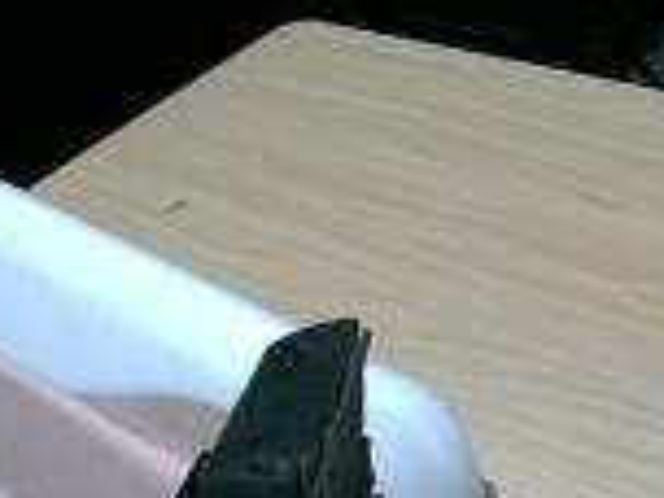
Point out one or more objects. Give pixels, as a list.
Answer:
- white handle (72, 307)

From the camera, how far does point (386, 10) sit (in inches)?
68.77

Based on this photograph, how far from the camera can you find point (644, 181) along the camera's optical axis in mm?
491

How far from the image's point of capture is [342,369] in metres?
0.090

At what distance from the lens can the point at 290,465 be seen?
72 millimetres

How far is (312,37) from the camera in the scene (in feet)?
2.342

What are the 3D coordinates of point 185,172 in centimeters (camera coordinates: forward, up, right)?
(59.6, 4.5, -8.6)

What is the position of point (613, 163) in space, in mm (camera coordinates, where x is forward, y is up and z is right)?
(509, 47, 154)

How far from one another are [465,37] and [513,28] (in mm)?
96

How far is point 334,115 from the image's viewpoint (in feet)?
2.011

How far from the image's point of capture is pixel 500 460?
36.7 cm

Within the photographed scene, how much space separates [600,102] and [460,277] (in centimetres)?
17.1

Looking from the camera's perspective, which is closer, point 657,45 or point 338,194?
point 338,194

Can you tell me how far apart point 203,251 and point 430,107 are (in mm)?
173

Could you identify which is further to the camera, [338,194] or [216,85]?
[216,85]

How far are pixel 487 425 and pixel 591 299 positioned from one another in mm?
88

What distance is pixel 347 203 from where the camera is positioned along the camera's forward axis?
0.533 m

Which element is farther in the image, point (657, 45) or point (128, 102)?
point (657, 45)
